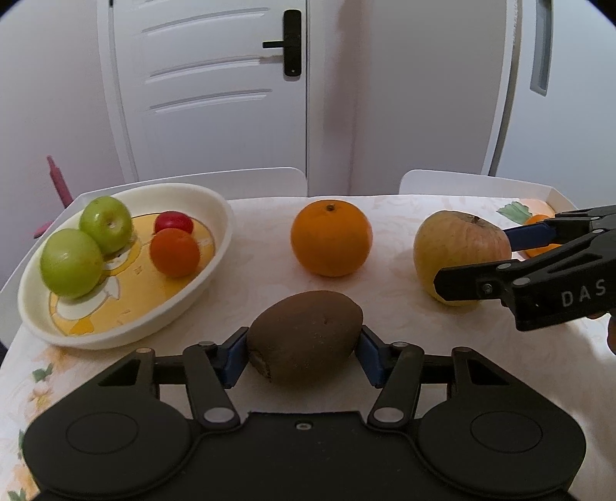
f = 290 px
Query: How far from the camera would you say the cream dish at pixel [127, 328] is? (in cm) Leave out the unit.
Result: 13
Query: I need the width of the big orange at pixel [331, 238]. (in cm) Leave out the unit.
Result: 6
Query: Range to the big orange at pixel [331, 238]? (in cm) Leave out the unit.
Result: 19
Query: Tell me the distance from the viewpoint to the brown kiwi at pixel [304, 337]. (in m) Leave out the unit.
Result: 0.12
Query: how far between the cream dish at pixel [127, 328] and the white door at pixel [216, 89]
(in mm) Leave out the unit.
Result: 1078
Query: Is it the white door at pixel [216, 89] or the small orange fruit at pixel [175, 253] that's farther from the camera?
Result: white door
